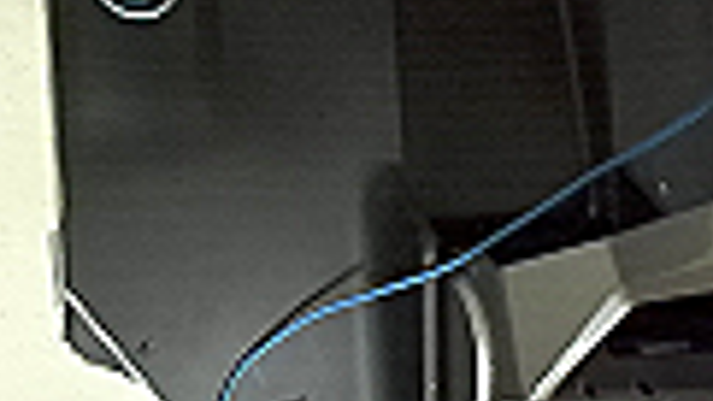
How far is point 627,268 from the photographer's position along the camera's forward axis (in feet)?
0.993

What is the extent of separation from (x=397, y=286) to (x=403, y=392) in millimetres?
75

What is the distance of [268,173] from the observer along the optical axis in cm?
36.4

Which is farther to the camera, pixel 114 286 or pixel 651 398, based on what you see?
pixel 114 286

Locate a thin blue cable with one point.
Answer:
(480, 250)

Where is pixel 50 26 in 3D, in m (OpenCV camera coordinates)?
(-0.187, -0.107, 0.336)

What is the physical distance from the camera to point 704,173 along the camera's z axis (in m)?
0.468

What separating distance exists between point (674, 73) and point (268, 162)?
0.368 metres

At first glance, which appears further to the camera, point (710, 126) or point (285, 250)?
point (710, 126)

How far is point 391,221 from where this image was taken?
1.221ft

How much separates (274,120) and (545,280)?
20.5 centimetres

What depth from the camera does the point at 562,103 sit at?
1.531 feet

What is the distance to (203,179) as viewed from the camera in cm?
35.6

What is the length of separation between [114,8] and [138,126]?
7.3 centimetres

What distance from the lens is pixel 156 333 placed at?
344 mm

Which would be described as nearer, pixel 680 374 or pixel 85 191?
pixel 680 374

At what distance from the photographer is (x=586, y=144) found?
46.2 centimetres

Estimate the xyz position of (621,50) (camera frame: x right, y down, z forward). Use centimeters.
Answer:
(22.9, -13.0, 44.9)
